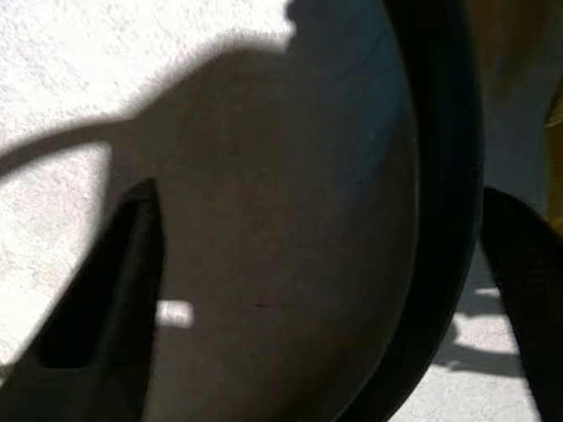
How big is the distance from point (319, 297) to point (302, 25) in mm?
72

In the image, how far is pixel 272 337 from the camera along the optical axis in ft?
0.51

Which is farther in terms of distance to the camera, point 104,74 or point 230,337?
point 230,337

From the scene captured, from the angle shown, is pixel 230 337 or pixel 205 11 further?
pixel 230 337

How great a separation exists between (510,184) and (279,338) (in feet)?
0.25

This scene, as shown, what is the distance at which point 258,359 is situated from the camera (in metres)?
0.16

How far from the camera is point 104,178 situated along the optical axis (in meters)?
0.13

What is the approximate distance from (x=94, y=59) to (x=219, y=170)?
3.7 centimetres

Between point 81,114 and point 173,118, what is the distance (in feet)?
0.07

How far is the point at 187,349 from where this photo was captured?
0.522ft

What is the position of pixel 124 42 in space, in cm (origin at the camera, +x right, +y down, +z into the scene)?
(-3.2, -3.5, 11.2)

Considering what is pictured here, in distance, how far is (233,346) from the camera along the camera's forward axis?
0.519 feet

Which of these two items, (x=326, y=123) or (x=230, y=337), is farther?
(x=230, y=337)

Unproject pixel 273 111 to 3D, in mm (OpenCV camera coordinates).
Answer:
(-2, -23, 123)

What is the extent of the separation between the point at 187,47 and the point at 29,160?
0.05m

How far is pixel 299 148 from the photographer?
0.13m

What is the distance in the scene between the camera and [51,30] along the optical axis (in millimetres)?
109

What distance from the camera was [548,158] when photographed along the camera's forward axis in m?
0.13

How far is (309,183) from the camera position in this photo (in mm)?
133

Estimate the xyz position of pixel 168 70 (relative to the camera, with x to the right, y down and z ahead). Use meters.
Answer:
(-0.024, -0.030, 0.116)
